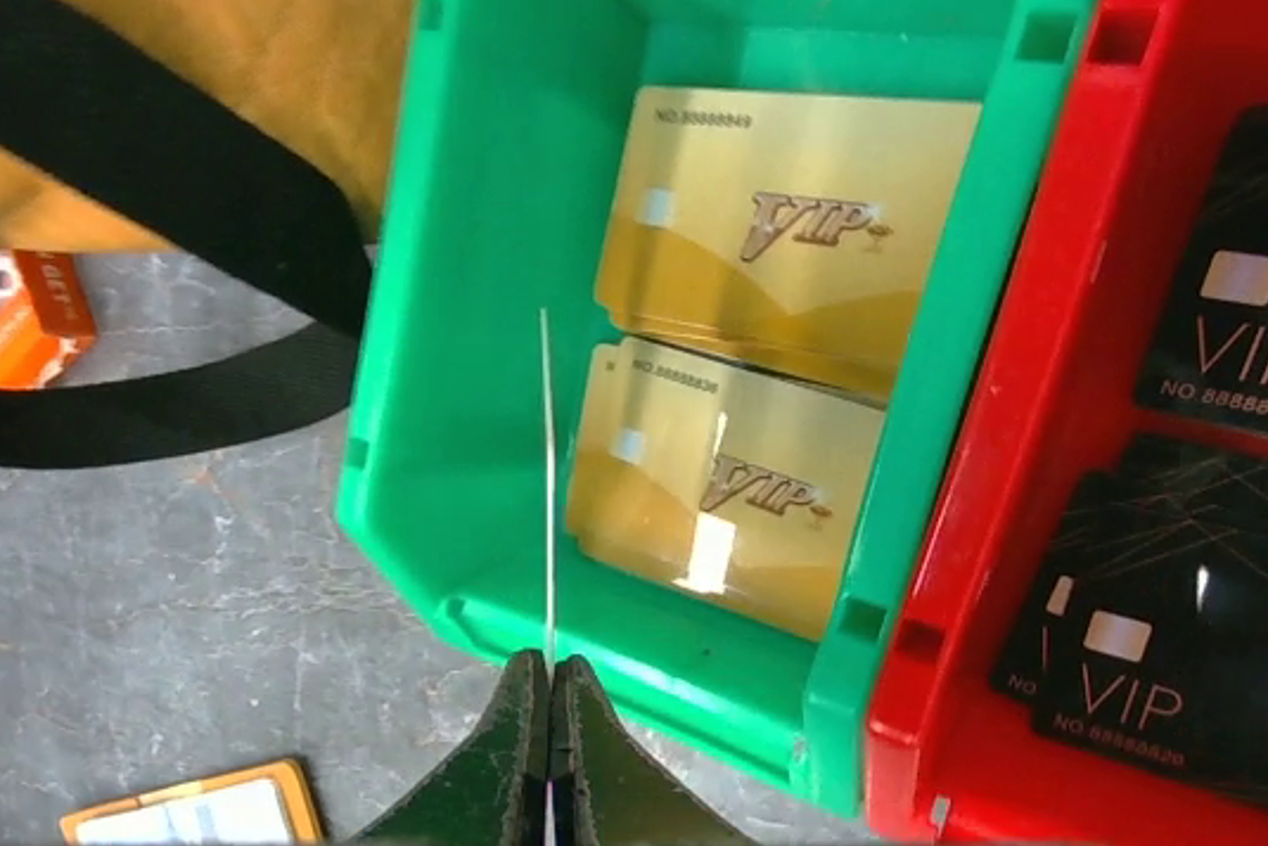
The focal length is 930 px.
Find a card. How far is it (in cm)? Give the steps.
Pixel: (1238, 361)
Edge pixels: (1230, 133), (1230, 425)
Span in the image = 425 - 133 = 292 px
Real span ≈ 5.3 cm
Distance from the camera = focal length * real span / span in the image = 930 * 5.3 / 292 = 16.9 cm
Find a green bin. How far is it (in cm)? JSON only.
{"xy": [522, 86], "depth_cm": 19.8}
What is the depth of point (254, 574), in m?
0.34
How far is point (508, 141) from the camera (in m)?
0.20
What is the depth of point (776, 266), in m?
0.22
